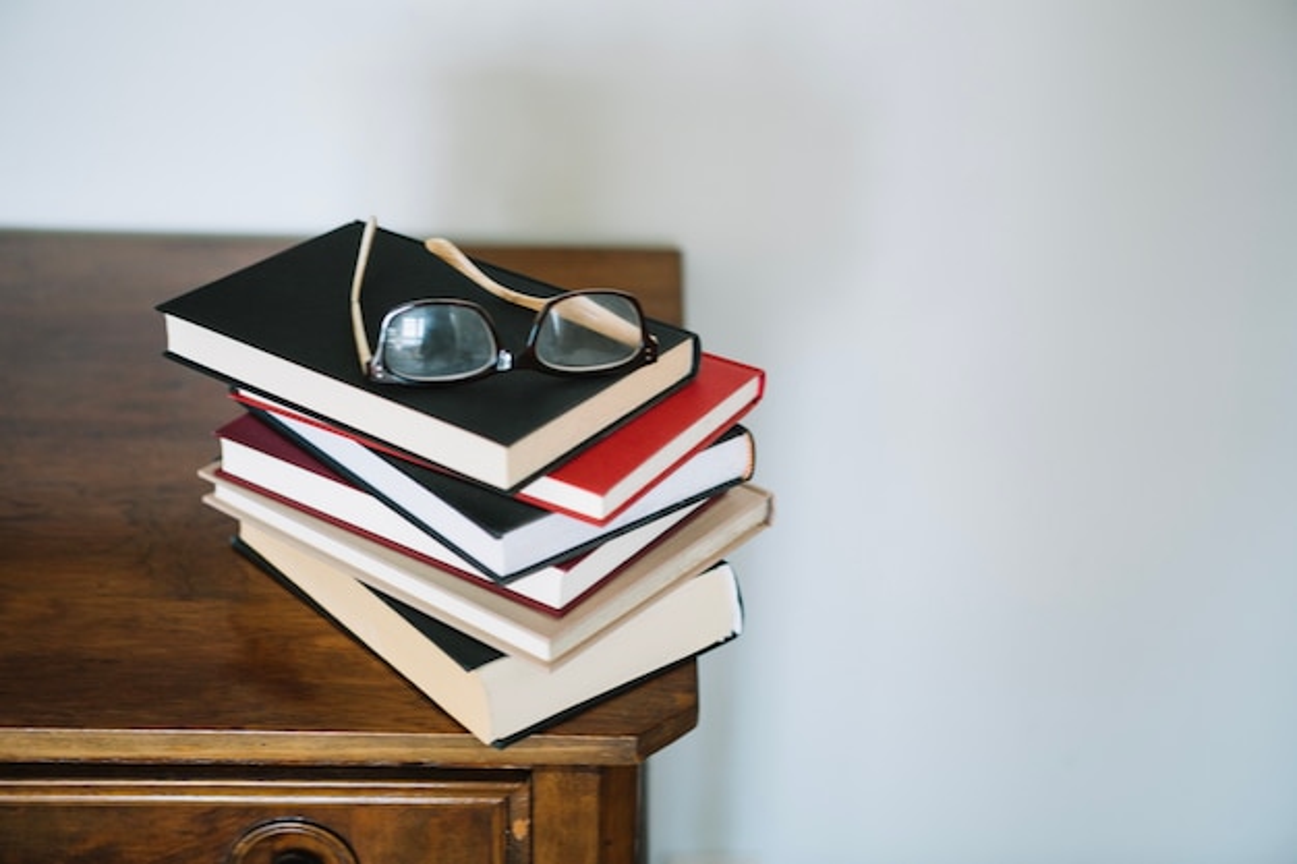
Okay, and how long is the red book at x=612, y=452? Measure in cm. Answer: roughly 21.5 centimetres
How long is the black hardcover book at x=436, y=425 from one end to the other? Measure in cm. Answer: roughly 21.5 centimetres
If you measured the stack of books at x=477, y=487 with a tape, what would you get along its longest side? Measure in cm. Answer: roughly 27.1 centimetres
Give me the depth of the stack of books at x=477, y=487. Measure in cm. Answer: roughly 90.7 centimetres
